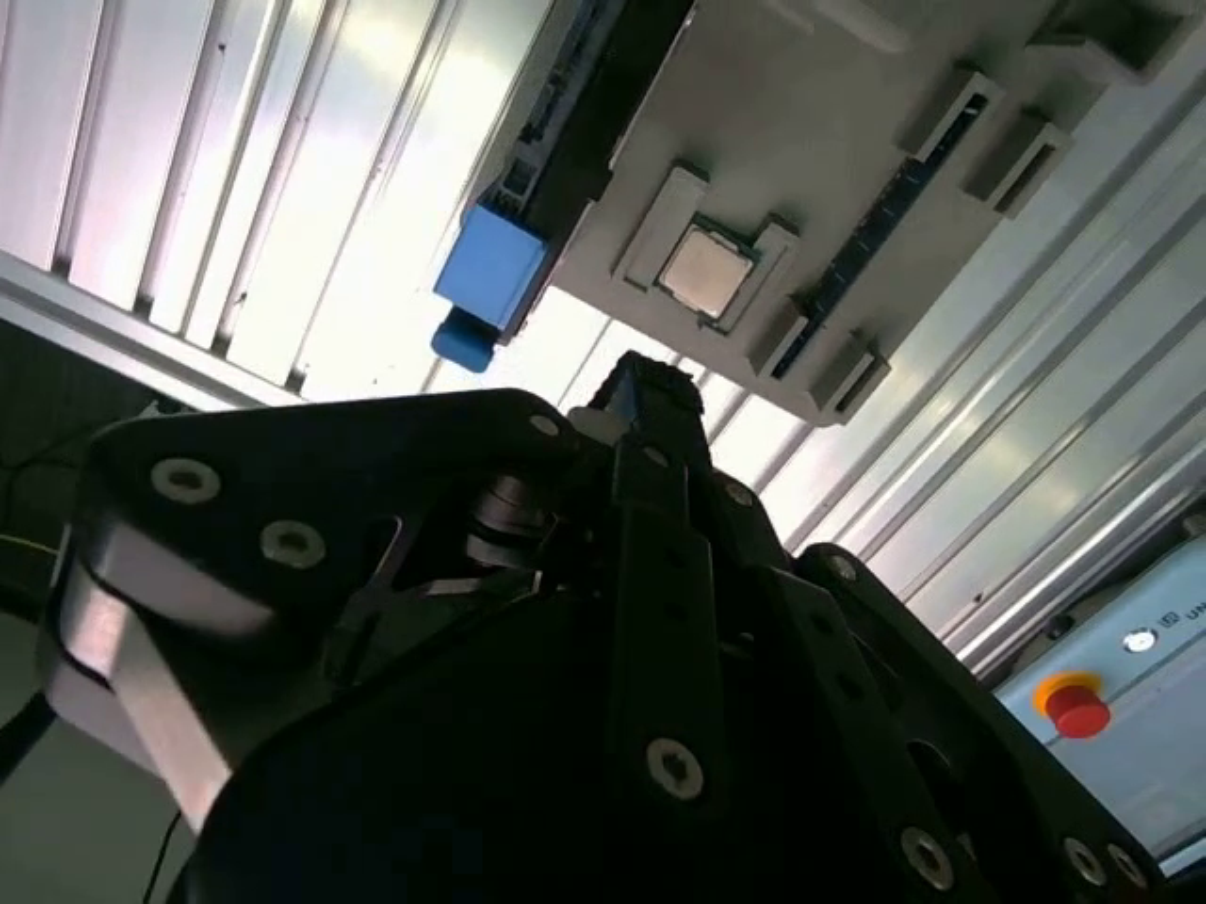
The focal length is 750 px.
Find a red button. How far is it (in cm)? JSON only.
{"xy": [1078, 714], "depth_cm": 40.2}
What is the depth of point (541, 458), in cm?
10.7
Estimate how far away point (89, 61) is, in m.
0.314
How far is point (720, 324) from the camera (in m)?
0.343
